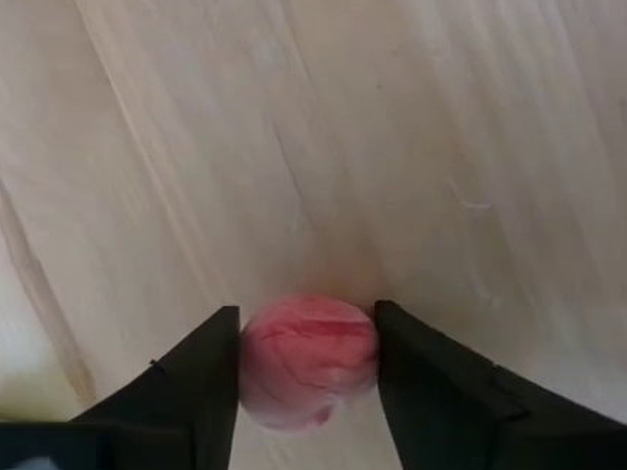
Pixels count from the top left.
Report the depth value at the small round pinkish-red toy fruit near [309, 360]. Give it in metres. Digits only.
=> 0.087
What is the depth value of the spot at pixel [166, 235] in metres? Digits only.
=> 0.101
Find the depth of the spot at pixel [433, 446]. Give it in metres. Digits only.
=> 0.076
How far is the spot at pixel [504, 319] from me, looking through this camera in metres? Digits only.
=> 0.091
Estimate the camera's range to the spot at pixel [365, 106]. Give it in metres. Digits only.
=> 0.085
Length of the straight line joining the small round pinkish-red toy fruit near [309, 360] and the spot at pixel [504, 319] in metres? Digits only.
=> 0.037
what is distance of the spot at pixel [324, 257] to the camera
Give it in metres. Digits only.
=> 0.095
